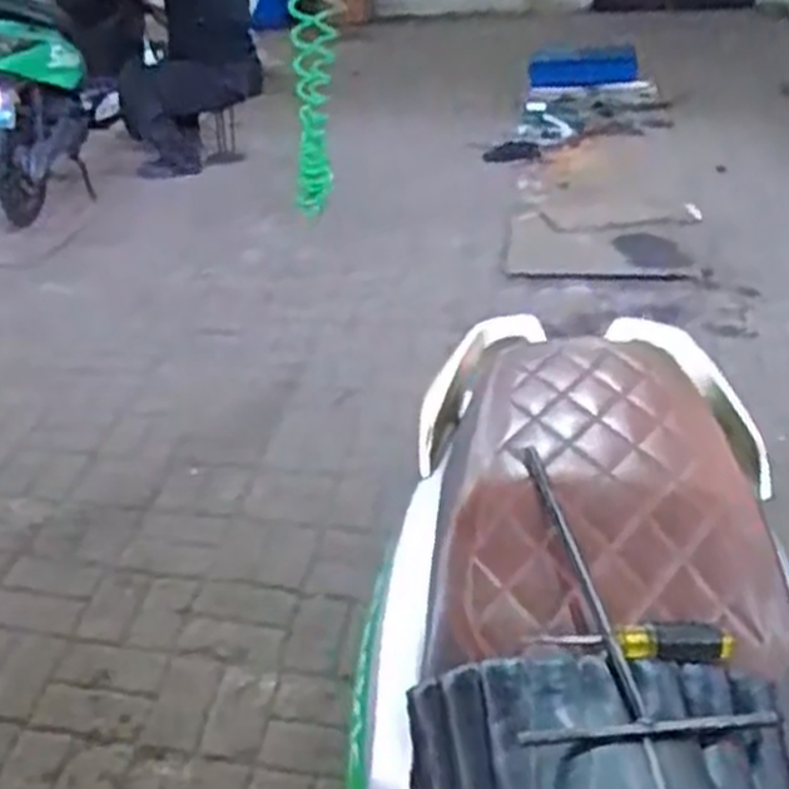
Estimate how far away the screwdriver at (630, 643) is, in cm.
77.9
